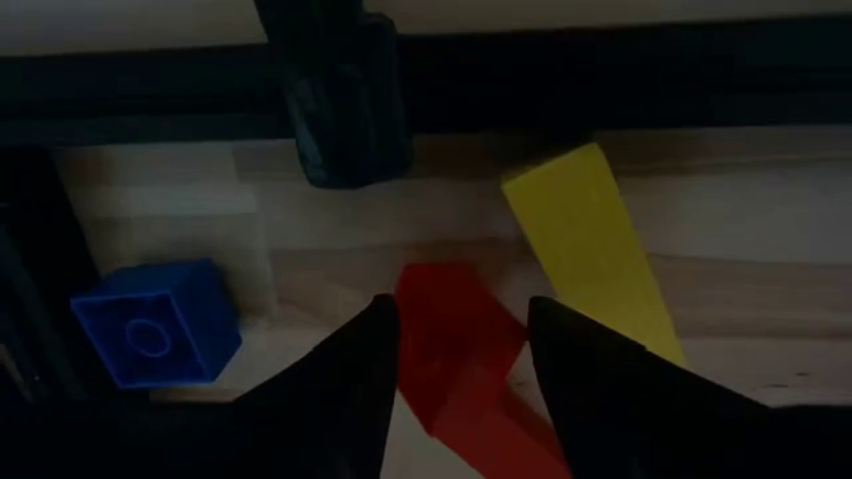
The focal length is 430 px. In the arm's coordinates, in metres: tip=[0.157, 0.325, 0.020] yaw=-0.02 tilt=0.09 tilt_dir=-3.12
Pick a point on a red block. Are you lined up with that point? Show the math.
Red block: at (446, 349)
Going straight down, the gripper lands at: (468, 298)
Offset right in the picture ≈ -0.006 m
Offset up in the picture ≈ -0.015 m
Picture right, in the arm's axes = (cos(yaw), sin(yaw)) = (cos(-0.02), sin(-0.02)) = (1.000, -0.020)
Picture up, in the arm's axes = (-sin(yaw), cos(yaw)) = (0.020, 1.000)
Move = offset right × picture right + offset up × picture up = -0.006 × (1.000, -0.020) + (-0.015) × (0.020, 1.000) = (-0.006, -0.015) m
New position = tip + move = (0.157, 0.325) + (-0.006, -0.015) = (0.151, 0.310) m
Distance to move = √((-0.006)² + (-0.015)²) = 0.016 m
Lined up (within 0.02 m)? 0.016 < 0.02, so yes
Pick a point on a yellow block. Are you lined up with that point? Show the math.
Yellow block: at (594, 253)
Going straight down, the gripper lands at: (468, 298)
Offset right in the picture ≈ 0.031 m
Offset up in the picture ≈ 0.017 m
Picture right, in the arm's axes = (cos(yaw), sin(yaw)) = (cos(-0.02), sin(-0.02)) = (1.000, -0.020)
Picture up, in the arm's axes = (-sin(yaw), cos(yaw)) = (0.020, 1.000)
Move = offset right × picture right + offset up × picture up = 0.031 × (1.000, -0.020) + 0.017 × (0.020, 1.000) = (0.031, 0.016) m
New position = tip + move = (0.157, 0.325) + (0.031, 0.016) = (0.188, 0.341) m
Distance to move = √(0.031² + 0.016²) = 0.035 m
Lined up (within 0.02 m)? 0.035 ≥ 0.02, so no
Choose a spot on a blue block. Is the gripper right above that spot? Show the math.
Blue block: at (152, 326)
Going straight down, the gripper lands at: (468, 298)
Offset right in the picture ≈ -0.089 m
Offset up in the picture ≈ -0.008 m
Picture right, in the arm's axes = (cos(yaw), sin(yaw)) = (cos(-0.02), sin(-0.02)) = (1.000, -0.020)
Picture up, in the arm's axes = (-sin(yaw), cos(yaw)) = (0.020, 1.000)
Move = offset right × picture right + offset up × picture up = -0.089 × (1.000, -0.020) + (-0.008) × (0.020, 1.000) = (-0.089, -0.006) m
New position = tip + move = (0.157, 0.325) + (-0.089, -0.006) = (0.068, 0.319) m
Distance to move = √((-0.089)² + (-0.006)²) = 0.089 m
Lined up (within 0.02 m)? 0.089 ≥ 0.02, so no
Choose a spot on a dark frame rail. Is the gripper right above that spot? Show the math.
Dark frame rail: at (559, 67)
Going straight down, the gripper lands at: (468, 298)
Offset right in the picture ≈ 0.017 m
Offset up in the picture ≈ 0.059 m
Picture right, in the arm's axes = (cos(yaw), sin(yaw)) = (cos(-0.02), sin(-0.02)) = (1.000, -0.020)
Picture up, in the arm's axes = (-sin(yaw), cos(yaw)) = (0.020, 1.000)
Move = offset right × picture right + offset up × picture up = 0.017 × (1.000, -0.020) + 0.059 × (0.020, 1.000) = (0.018, 0.059) m
New position = tip + move = (0.157, 0.325) + (0.018, 0.059) = (0.175, 0.384) m
Distance to move = √(0.018² + 0.059²) = 0.062 m
Lined up (within 0.02 m)? 0.062 ≥ 0.02, so no
